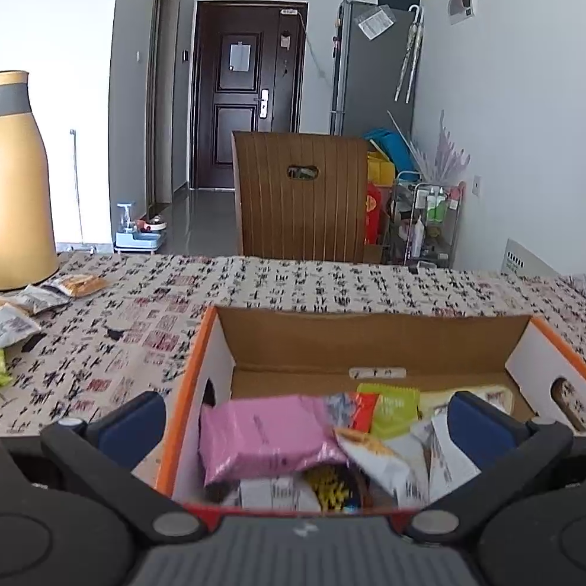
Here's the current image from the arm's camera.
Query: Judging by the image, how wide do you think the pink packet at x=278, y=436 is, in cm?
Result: 8.2 centimeters
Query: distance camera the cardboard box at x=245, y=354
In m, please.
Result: 0.414 meters
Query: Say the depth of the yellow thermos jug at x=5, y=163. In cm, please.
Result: 47.6 centimeters
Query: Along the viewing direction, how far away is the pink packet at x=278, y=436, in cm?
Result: 25.4 centimeters
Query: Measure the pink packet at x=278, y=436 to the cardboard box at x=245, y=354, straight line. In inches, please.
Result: 6.6 inches
